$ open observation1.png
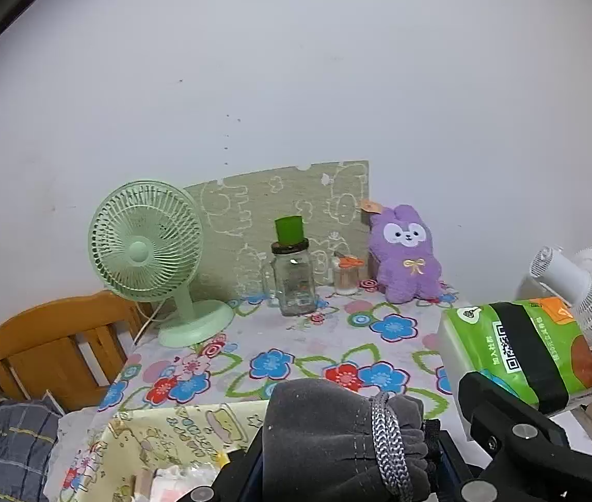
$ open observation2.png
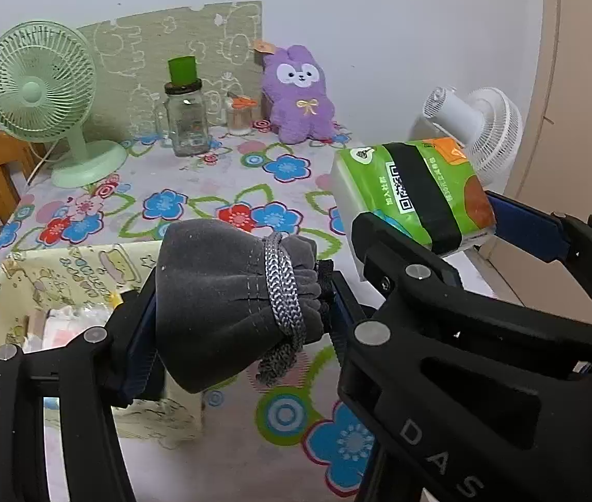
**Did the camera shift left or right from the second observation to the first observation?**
left

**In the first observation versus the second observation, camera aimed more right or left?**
left

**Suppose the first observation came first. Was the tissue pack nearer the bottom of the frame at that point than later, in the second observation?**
yes

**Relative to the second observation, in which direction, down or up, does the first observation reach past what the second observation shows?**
up

